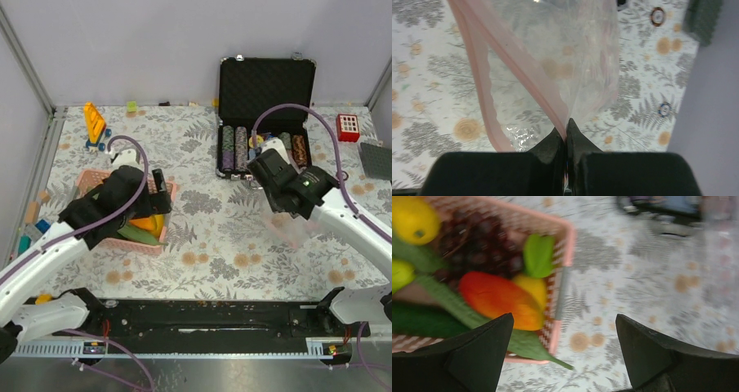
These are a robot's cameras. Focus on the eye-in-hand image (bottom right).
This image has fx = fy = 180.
Measured from the camera, the pink basket near (569,241) is 25.4 cm away.
